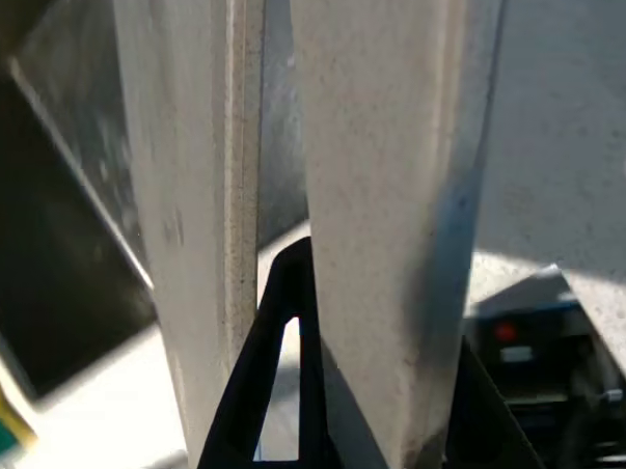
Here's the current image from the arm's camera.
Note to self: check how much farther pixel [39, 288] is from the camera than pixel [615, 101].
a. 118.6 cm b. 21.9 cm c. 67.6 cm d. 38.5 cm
d.
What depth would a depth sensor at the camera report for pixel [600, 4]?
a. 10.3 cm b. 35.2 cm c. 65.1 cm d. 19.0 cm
b.
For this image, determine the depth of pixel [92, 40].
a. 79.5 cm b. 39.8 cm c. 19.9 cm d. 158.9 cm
a.
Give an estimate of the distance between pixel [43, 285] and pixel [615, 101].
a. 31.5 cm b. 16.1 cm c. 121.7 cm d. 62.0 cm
d.
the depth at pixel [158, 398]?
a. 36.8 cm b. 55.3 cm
b.
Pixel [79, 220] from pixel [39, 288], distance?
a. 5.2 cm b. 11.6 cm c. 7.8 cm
b.
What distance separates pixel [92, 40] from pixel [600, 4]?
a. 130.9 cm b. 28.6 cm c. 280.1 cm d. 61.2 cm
d.
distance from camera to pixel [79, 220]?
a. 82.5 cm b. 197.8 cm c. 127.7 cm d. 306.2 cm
a.
